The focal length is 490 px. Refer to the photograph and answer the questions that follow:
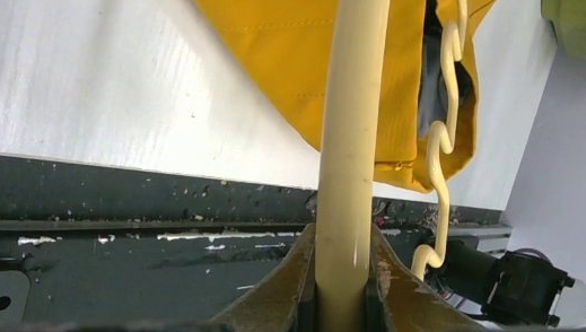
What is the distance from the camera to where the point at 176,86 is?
0.255 m

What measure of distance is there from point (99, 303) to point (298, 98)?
144 mm

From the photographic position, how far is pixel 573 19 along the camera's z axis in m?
0.614

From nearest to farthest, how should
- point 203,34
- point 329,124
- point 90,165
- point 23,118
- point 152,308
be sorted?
point 329,124 → point 23,118 → point 90,165 → point 203,34 → point 152,308

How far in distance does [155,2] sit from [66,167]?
8.5 centimetres

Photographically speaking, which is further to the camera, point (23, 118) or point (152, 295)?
point (152, 295)

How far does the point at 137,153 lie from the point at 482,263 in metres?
0.460

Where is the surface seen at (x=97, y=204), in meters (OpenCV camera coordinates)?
(-0.093, 0.019, 0.247)

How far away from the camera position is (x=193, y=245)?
11.51 inches

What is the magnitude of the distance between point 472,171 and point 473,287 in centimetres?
15.2

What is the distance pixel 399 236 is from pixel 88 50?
36.2 cm

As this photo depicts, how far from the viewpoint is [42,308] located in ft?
0.766

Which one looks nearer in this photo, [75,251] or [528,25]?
[75,251]

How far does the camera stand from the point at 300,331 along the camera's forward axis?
0.072m

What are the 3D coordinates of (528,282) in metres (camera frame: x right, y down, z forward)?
(0.266, 0.132, 0.519)

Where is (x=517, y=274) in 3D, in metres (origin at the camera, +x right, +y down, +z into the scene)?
(0.258, 0.125, 0.532)

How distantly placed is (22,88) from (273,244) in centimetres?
19.2

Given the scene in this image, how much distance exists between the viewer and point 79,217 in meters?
0.243

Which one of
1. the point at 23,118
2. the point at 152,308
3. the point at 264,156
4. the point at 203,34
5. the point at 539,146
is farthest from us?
the point at 539,146

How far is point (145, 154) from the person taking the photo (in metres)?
0.254

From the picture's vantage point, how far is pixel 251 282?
0.340 metres

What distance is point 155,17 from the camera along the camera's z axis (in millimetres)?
236
